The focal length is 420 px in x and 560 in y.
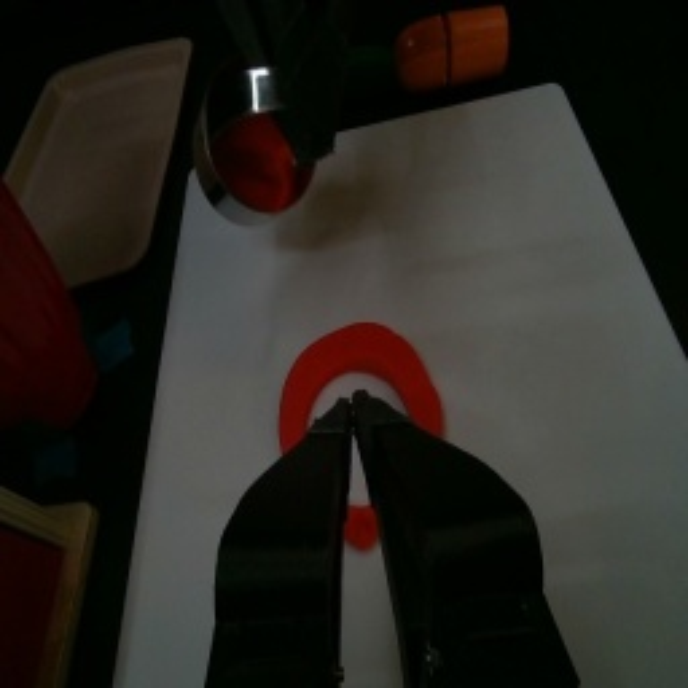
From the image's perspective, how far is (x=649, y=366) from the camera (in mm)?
193

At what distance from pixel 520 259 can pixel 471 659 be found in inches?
7.71

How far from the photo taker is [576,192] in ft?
0.793

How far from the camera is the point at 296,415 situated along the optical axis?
0.209 metres

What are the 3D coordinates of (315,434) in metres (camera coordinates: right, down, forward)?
(-0.008, 0.018, 0.113)

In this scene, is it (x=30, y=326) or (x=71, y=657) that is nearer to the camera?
(x=71, y=657)

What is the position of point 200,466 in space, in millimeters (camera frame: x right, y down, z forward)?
(-74, 46, 215)

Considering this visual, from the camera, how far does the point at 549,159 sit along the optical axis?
25.6cm

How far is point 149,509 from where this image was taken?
0.211 metres

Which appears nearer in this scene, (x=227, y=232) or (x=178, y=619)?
(x=178, y=619)

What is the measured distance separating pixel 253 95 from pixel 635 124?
0.233 meters

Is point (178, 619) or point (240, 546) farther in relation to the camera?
point (178, 619)

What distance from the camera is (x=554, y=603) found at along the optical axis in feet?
0.531

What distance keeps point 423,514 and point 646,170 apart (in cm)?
25.0

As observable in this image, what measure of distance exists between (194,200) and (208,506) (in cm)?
17.4

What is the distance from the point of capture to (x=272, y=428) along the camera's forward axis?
0.216m

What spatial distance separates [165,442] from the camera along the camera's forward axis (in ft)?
0.737
